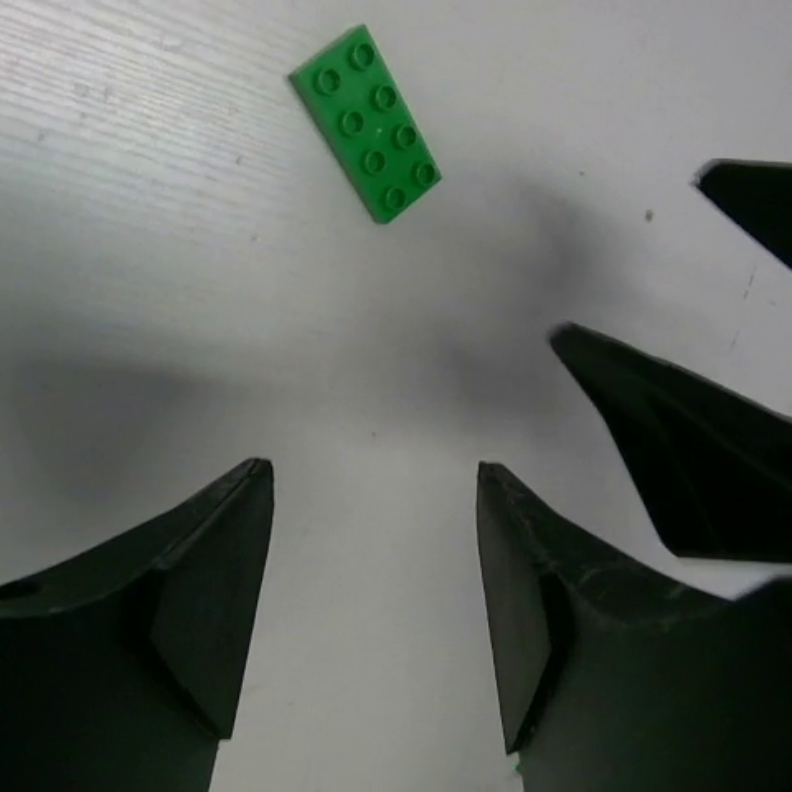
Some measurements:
The TCP must translate sideways to align with the green lego located at [347, 89], by 13 mm to the left.
The remaining forward travel before the fingers are even with the green lego located at [347, 89] is 150 mm.
